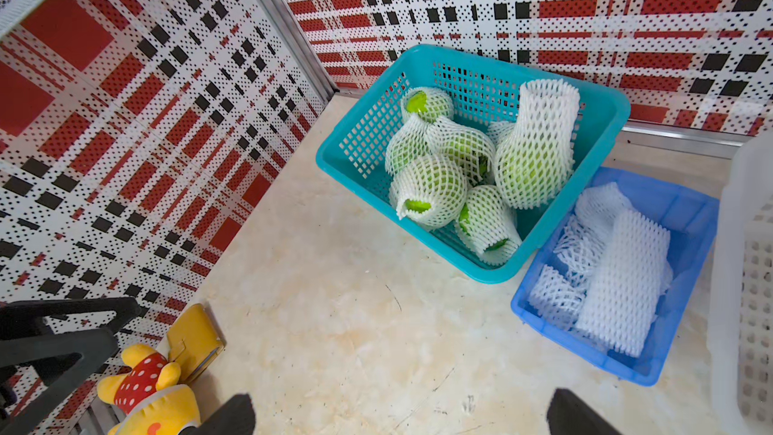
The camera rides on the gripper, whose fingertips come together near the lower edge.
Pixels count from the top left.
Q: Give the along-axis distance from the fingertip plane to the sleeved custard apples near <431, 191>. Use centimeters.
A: Around 26.3 cm
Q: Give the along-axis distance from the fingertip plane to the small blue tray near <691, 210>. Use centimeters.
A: Around 24.0 cm
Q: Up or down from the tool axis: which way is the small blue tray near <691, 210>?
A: Down
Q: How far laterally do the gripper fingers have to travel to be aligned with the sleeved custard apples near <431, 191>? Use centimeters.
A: 3.8 cm to the right
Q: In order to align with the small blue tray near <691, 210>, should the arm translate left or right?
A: Right
